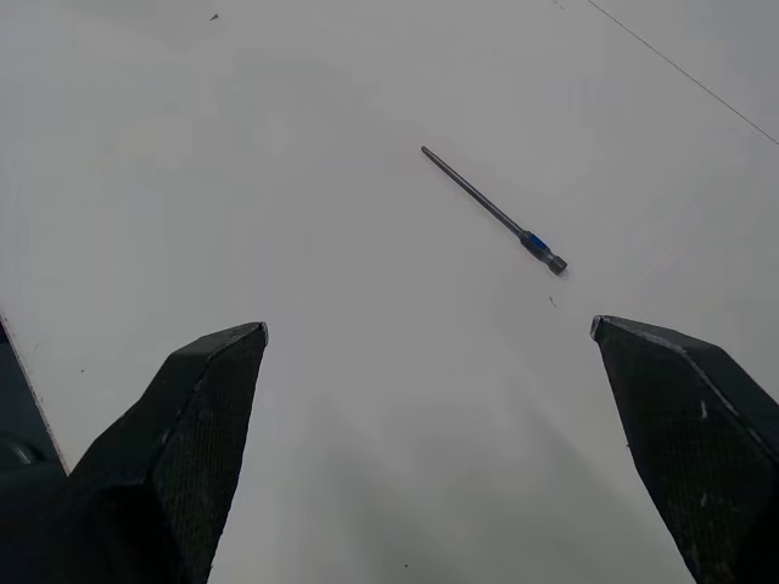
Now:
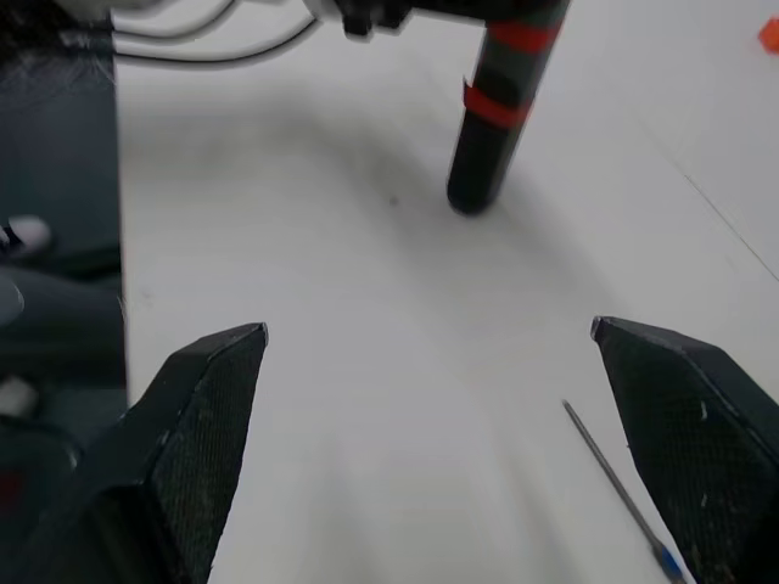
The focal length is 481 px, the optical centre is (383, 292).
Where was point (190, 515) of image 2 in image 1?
on the gripper
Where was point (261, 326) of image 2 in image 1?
on the gripper
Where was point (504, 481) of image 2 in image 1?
[375, 222]
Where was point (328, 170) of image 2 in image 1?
[129, 0]
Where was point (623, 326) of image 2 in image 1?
on the gripper
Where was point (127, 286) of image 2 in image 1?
out of view
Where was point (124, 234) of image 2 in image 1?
out of view
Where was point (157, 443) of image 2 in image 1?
on the gripper
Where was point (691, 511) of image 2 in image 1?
on the gripper
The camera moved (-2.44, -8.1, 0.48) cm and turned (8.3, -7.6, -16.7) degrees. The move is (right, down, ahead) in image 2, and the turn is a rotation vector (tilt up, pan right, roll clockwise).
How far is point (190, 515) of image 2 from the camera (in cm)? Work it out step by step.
Match in image 1: it moves with the camera, so can't triangulate
Depth by eye ≈ 6.4 cm
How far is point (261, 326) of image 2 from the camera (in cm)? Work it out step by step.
Match in image 1: it moves with the camera, so can't triangulate
Depth by eye ≈ 10.0 cm
